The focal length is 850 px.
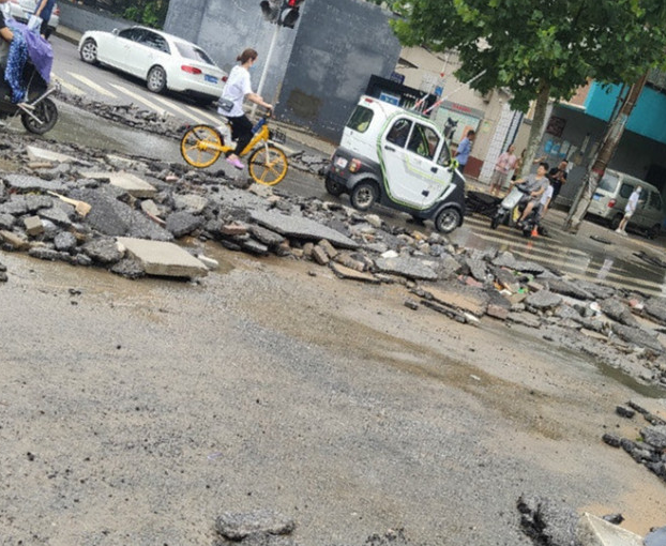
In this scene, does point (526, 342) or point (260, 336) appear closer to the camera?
point (260, 336)

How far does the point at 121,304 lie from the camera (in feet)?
22.3

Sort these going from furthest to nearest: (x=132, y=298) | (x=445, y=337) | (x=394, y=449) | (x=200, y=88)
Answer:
(x=200, y=88) > (x=445, y=337) > (x=132, y=298) > (x=394, y=449)

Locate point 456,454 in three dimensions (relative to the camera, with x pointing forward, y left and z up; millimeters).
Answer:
(5827, -848, -1245)

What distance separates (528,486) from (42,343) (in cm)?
335

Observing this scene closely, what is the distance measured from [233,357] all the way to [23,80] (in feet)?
24.6

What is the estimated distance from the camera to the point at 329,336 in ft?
25.4

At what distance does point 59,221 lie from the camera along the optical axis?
26.0 feet

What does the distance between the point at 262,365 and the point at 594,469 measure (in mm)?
2615

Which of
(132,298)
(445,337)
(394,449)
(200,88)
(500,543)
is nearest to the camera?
(500,543)

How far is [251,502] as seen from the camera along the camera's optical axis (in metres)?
4.35

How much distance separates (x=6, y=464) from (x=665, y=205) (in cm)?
3880

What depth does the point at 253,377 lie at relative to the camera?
20.0 ft

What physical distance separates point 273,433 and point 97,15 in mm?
33948

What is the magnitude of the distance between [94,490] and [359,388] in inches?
112

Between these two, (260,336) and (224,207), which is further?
(224,207)

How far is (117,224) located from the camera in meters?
8.47

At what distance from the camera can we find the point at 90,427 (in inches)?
182

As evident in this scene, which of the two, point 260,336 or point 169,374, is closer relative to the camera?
point 169,374

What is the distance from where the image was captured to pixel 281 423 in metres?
5.44

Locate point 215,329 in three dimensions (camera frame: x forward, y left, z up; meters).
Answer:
(6.90, 0.95, -0.46)

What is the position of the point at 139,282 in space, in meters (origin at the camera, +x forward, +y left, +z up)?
(7.50, 1.71, -0.08)

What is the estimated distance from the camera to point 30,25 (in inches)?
540
